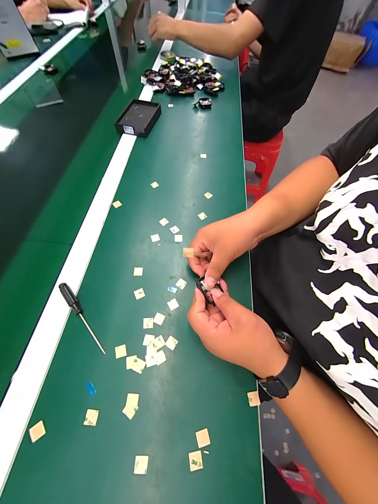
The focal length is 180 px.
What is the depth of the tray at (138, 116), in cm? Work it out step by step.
Edges: (117, 119), (158, 119)
True size parallel to the image plane: about 11.8 cm
Size in the image = 158 - 117 = 41 px
Distance from the camera = focal length * true size / size in the image = 180 * 11.8 / 41 = 51.8 cm
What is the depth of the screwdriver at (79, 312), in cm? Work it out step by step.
Edges: (61, 283), (105, 354)
True size parallel to the image plane: about 13.1 cm
Size in the image = sqrt((105 - 61)^2 + (354 - 283)^2) = 84 px
Distance from the camera = focal length * true size / size in the image = 180 * 13.1 / 84 = 28.1 cm
